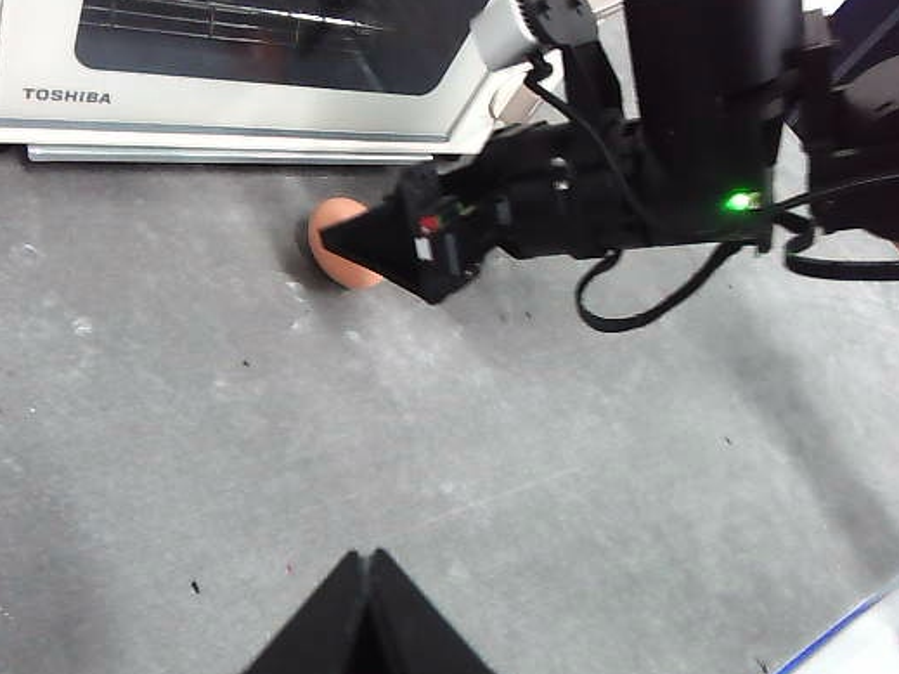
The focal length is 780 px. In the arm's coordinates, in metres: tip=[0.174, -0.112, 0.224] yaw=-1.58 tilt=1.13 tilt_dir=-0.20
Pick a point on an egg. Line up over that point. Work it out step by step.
Egg: at (324, 219)
Spot straight below the gripper: below the image
Gap right in the image ≈ 0.036 m
Gap up in the image ≈ 0.313 m
Image right, in the arm's axes = (cos(yaw), sin(yaw)) = (cos(-1.58), sin(-1.58)) = (-0.009, -1.000)
Image up, in the arm's axes = (-sin(yaw), cos(yaw)) = (1.000, -0.009)
Move = gap right * image right + gap up * image up = 0.036 * (-0.009, -1.000) + 0.313 * (1.000, -0.009) = (0.313, -0.039) m
Target = tip + move = (0.174, -0.112) + (0.313, -0.039) = (0.487, -0.151) m
Distance to move = sqrt(0.313^2 + (-0.039)^2) = 0.315 m
Already lined up (within 0.02 m)? 0.315 >= 0.02, so no
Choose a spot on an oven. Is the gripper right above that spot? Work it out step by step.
Oven: at (35, 52)
Spot straight below the gripper: below the image
Gap right in the image ≈ -0.120 m
Gap up in the image ≈ 0.285 m
Image right, in the arm's axes = (cos(yaw), sin(yaw)) = (cos(-1.58), sin(-1.58)) = (-0.009, -1.000)
Image up, in the arm's axes = (-sin(yaw), cos(yaw)) = (1.000, -0.009)
Move = gap right * image right + gap up * image up = -0.120 * (-0.009, -1.000) + 0.285 * (1.000, -0.009) = (0.286, 0.117) m
Target = tip + move = (0.174, -0.112) + (0.286, 0.117) = (0.460, 0.005) m
Distance to move = sqrt(0.286^2 + 0.117^2) = 0.309 m
Lined up (within 0.02 m)? 0.309 >= 0.02, so no
